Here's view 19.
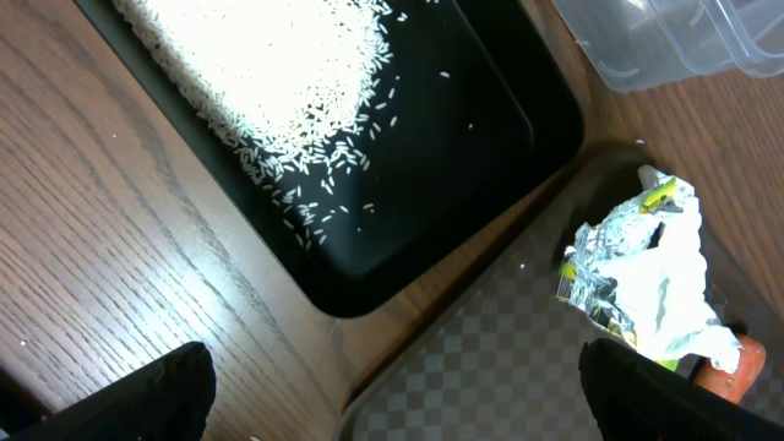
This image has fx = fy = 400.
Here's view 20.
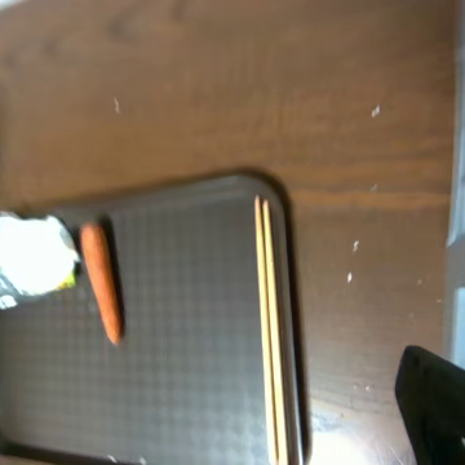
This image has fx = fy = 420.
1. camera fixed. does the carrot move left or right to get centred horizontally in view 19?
Left
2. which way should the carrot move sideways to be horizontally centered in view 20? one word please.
Right
